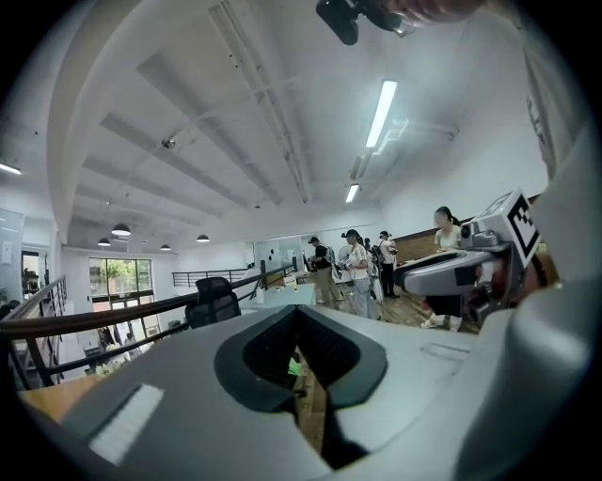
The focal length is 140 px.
i need the depth for the point at <264, 230>
1) 5.85 m
2) 8.86 m
3) 13.41 m
-> 1
From the camera, how far is the point at <394, 300>?
1) 1.46 m
2) 0.77 m
3) 2.76 m
4) 5.20 m
-> 3
closest to cam between the point at <380, 250> and the point at <243, 232>?
1) the point at <243, 232>
2) the point at <380, 250>
-> 2
which one is more distant the point at <220, 199> or the point at <229, 147>
1) the point at <220, 199>
2) the point at <229, 147>
-> 1
What's the depth of the point at <239, 238> in this frame?
1) 9.23 m
2) 14.43 m
3) 5.91 m
-> 3
How much is the distance from the point at <264, 230> to the point at <220, 199>?
1) 4.36 m
2) 2.15 m
-> 2
